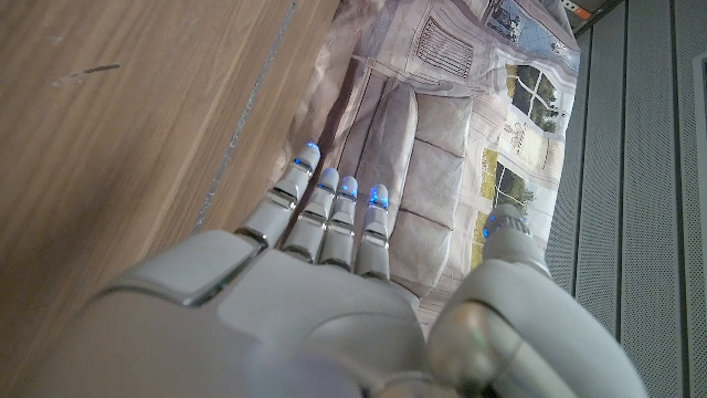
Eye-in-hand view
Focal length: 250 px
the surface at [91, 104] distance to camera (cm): 13.9
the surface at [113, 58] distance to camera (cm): 14.2
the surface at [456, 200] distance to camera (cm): 62.8
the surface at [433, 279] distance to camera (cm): 58.7
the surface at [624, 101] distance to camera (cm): 142.7
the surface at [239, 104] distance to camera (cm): 31.6
